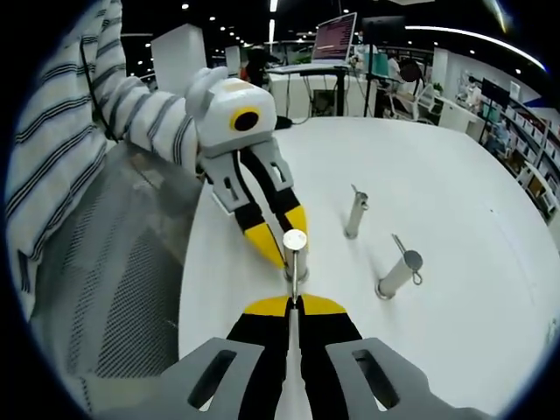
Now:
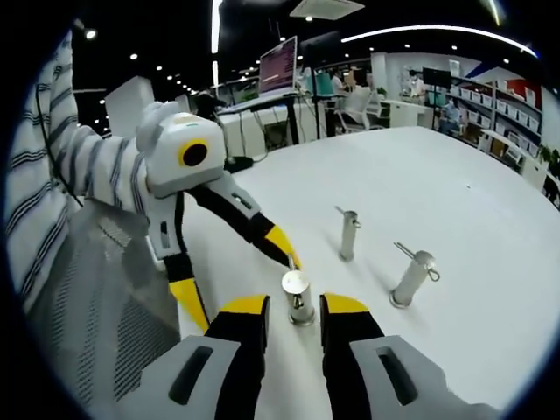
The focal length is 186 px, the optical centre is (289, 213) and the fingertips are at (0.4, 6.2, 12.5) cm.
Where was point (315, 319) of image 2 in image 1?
[306, 279]
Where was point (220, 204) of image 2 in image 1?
[257, 167]
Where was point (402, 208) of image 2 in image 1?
[417, 205]
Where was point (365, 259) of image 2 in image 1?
[365, 241]
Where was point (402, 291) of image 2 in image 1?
[387, 283]
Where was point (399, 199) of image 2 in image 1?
[417, 196]
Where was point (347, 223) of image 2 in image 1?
[357, 203]
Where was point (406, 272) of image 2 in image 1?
[395, 266]
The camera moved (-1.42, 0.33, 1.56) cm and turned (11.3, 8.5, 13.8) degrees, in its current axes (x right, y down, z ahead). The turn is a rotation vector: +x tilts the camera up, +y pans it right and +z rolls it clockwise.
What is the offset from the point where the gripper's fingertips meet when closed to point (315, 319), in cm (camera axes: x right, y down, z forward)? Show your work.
Same point in image 1: (306, 279)
Lens distortion: too large to triangulate
Depth ≈ 15.3 cm
Right of the camera ≈ 2.4 cm
Down from the camera ≈ 9.9 cm
From the fingertips = (right, down, depth) - fingertips = (2.4, 9.9, 15.3) - (0.4, 6.2, 12.5) = (2.0, 3.7, 2.8) cm
Would the fingertips close on that exact spot? no
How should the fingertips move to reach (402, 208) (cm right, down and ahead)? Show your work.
Same point in image 1: (417, 205)
Lens distortion: too large to triangulate
Depth ≈ 26.0 cm
Right of the camera ≈ 18.4 cm
Down from the camera ≈ -0.8 cm
From the fingertips = (right, down, depth) - fingertips = (18.4, -0.8, 26.0) - (0.4, 6.2, 12.5) = (18.0, -7.0, 13.5) cm
Would the fingertips close on that exact spot? no
